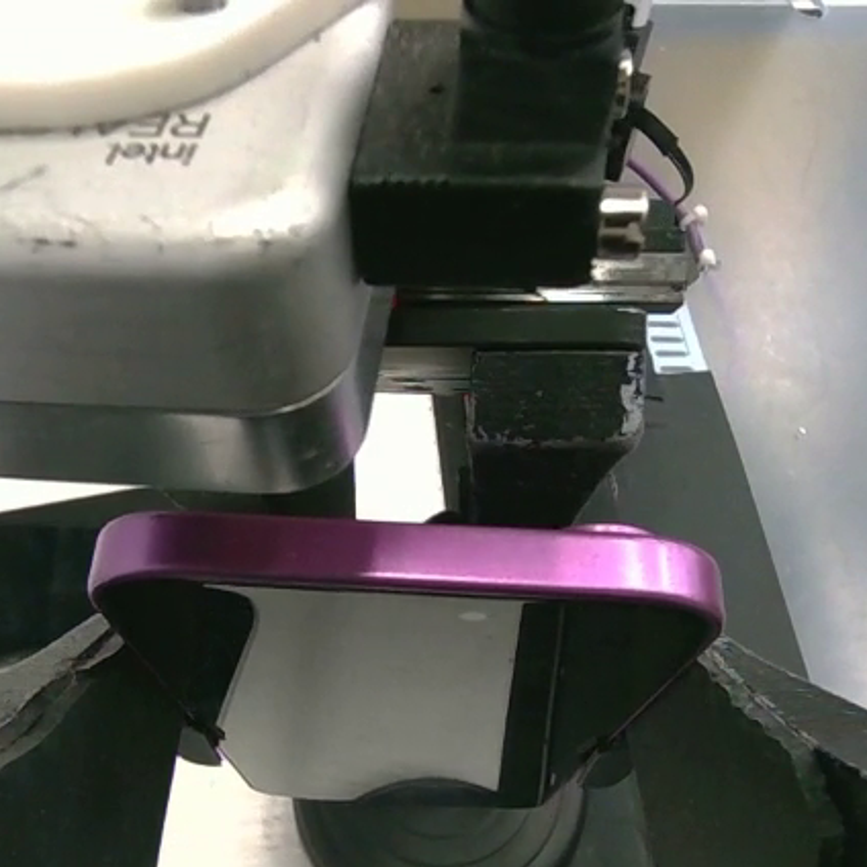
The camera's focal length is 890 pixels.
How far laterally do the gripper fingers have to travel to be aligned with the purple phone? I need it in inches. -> 0.1 inches left, roughly.
